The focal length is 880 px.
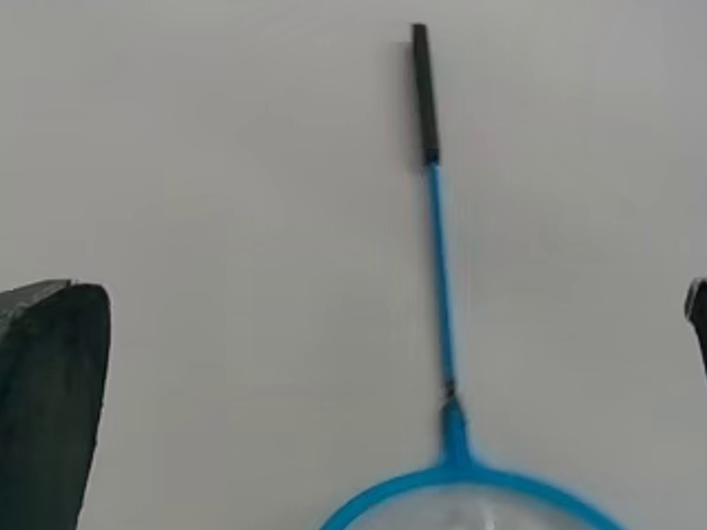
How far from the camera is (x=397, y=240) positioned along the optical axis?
0.191 meters

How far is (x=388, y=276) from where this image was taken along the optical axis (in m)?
0.184

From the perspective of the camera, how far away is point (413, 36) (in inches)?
9.17

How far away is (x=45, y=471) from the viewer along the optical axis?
7.6cm

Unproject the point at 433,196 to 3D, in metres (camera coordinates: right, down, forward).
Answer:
(0.018, -0.015, 0.198)

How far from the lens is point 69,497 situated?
0.083 meters

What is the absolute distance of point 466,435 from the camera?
0.531ft

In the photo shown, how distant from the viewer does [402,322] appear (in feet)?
0.581

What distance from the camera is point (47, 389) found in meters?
0.078

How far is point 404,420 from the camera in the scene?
164 millimetres

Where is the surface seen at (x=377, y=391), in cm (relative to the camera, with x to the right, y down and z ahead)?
(0.4, 2.5, 16.7)
